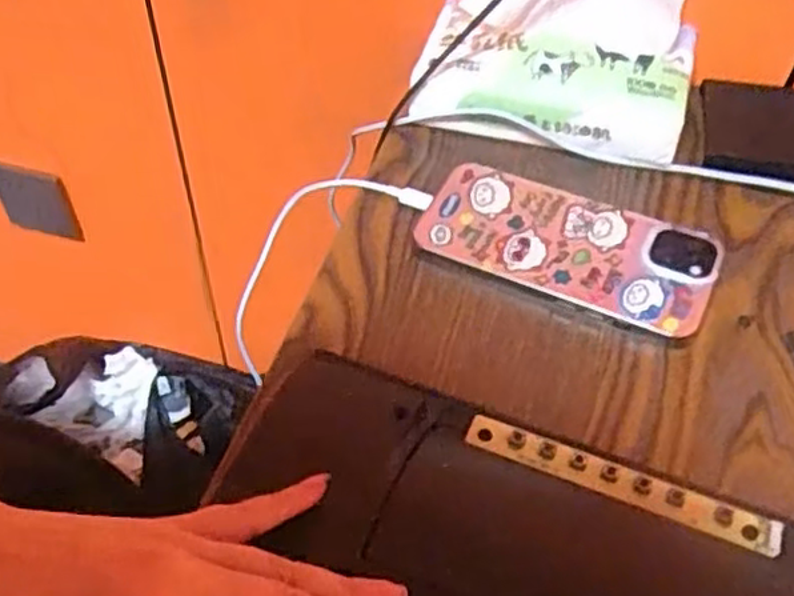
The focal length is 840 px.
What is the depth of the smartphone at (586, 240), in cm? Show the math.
Opposite edges: (429, 203), (710, 295)
Physical size across the view ≈ 15.0 cm
Size in pixels = √((710 - 429)² + (295 - 203)²) = 296 px
Depth = focal length × physical size / size in pixels = 840 × 15.0 / 296 = 42.6 cm
